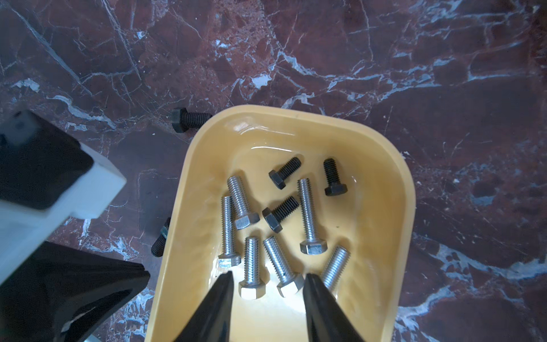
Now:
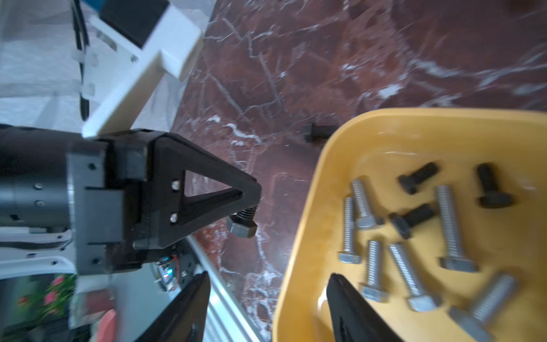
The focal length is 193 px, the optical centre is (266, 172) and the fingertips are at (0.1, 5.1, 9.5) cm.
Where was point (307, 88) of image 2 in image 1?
[175, 61]
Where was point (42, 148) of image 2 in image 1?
out of view
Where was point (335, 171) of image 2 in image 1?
[208, 167]
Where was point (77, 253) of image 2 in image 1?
out of view
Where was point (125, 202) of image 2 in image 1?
out of view
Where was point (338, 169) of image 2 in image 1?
[211, 164]
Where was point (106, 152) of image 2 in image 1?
out of view
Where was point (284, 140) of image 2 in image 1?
[148, 126]
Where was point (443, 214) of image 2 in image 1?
[303, 205]
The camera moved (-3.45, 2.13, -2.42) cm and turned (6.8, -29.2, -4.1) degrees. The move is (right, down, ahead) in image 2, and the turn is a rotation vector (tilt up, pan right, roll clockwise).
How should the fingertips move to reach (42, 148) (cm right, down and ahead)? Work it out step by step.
In image 1: out of view, so can't triangulate
Depth by eye ≈ 10.4 cm
Right of the camera ≈ -12.2 cm
Down from the camera ≈ -1.2 cm
From the fingertips = (right, down, depth) - fingertips = (-12.2, -1.2, 10.4) - (0.1, 5.1, 9.5) = (-12.3, -6.3, 0.9) cm
If I closed now, would that point be between the fingertips? no
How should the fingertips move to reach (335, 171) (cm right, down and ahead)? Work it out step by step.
In image 1: (208, 167)
Lens distortion: small
With the camera's turn undone = (208, 167) rotated by (-6.8, 29.2, 4.1) degrees = (308, 190)
Disparity in x = 308 - 335 = -27 px
Pixels from centre = 308 - 266 = 42 px
Depth = (focal length × move right - pixels from centre × move ahead) / disparity = (193 × (-3.45) - 42 × (-2.42)) / (-27) = (-665.85 - (-101.64)) / (-27) = -564.21 / (-27) = 20.9 cm
Right of the camera = (x - centre x) × depth / focal length = (335 - 266) × 20.9 / 193 = 7.5 cm
Down from the camera = (y - centre y) × depth / focal length = (171 - 172) × 20.9 / 193 = -0.1 cm
From the fingertips = (right, down, depth) - fingertips = (7.5, -0.1, 20.9) - (0.1, 5.1, 9.5) = (7.4, -5.2, 11.4) cm
If I closed now, would that point be between the fingertips? no
